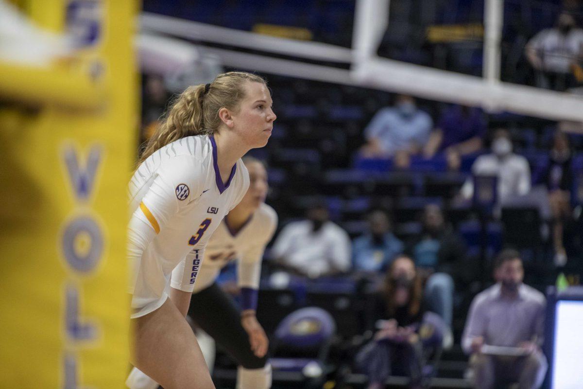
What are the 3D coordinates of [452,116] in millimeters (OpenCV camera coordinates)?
(2357, -1134, 21375)

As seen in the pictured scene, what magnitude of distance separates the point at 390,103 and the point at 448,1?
2114 millimetres

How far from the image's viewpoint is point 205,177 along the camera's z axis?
20.6 ft

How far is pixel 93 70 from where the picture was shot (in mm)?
2852

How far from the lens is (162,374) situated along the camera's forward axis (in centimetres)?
624

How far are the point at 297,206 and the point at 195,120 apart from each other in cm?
1347

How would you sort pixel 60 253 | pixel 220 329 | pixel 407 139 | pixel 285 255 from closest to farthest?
1. pixel 60 253
2. pixel 220 329
3. pixel 285 255
4. pixel 407 139

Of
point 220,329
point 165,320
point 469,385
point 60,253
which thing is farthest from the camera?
point 469,385

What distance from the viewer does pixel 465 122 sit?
832 inches

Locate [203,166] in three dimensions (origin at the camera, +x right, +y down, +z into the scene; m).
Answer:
(-0.38, -0.12, 6.25)

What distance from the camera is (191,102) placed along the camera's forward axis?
691cm

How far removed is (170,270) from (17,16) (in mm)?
4110

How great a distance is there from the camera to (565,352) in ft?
31.9

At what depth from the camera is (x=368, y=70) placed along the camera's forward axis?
1783 cm

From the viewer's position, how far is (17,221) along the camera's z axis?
9.34ft

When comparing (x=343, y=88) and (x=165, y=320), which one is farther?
(x=343, y=88)

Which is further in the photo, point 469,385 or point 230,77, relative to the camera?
point 469,385

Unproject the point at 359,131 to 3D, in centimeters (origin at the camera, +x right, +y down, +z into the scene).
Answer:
(111, -103, 2383)

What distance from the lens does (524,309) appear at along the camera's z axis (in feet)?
44.0

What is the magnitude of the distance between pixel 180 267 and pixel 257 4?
22.7 m

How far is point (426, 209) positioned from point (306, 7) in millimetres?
12700

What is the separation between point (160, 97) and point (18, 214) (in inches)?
733

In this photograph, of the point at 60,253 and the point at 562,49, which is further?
the point at 562,49
